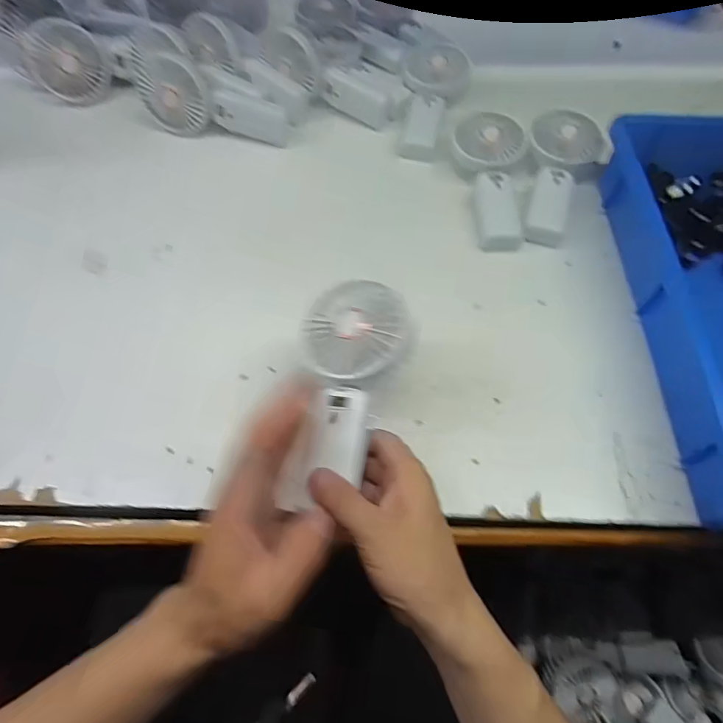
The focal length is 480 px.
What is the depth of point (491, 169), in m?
0.533
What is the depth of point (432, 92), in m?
0.613
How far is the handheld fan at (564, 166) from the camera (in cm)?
54.6
